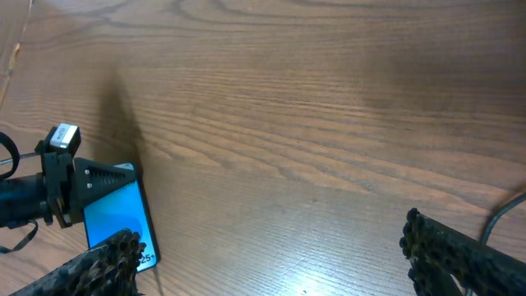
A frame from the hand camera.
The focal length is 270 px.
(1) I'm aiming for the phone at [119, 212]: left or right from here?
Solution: Pretty sure it's left.
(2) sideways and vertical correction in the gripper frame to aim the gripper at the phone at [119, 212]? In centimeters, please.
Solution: Move the gripper 19.1 centimeters left and 15.7 centimeters down.
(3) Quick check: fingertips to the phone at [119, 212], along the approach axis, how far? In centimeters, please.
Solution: Still 21.4 centimeters.
